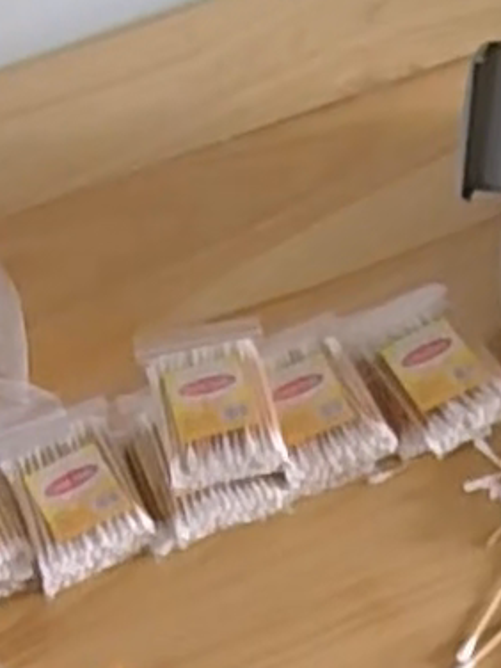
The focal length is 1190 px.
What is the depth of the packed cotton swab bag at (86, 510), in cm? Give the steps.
Opposite edges: (70, 410), (131, 556)
True span ~ 8.0 cm
Span in the image = sqrt((131 - 70)**2 + (556 - 410)**2) = 158 px
Distance from the camera = focal length * true span / span in the image = 1190 * 8.0 / 158 = 60.3 cm
